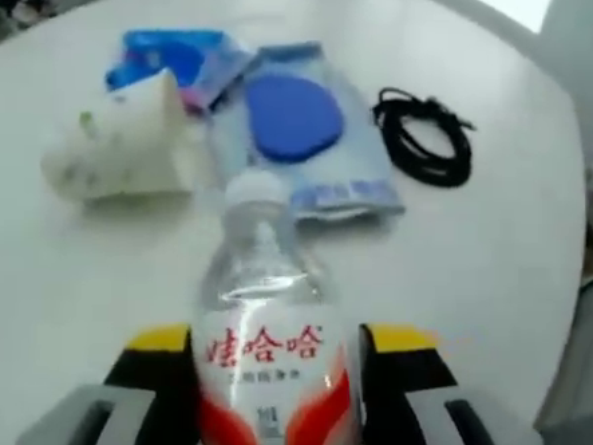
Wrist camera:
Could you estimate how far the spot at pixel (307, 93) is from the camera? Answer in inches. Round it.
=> 9 inches
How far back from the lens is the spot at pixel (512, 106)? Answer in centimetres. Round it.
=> 37 centimetres
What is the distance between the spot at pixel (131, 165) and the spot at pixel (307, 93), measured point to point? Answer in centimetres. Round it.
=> 16 centimetres
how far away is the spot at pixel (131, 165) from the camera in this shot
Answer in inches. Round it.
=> 5 inches
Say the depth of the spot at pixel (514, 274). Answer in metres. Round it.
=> 0.17 metres
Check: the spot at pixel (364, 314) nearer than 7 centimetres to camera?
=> No
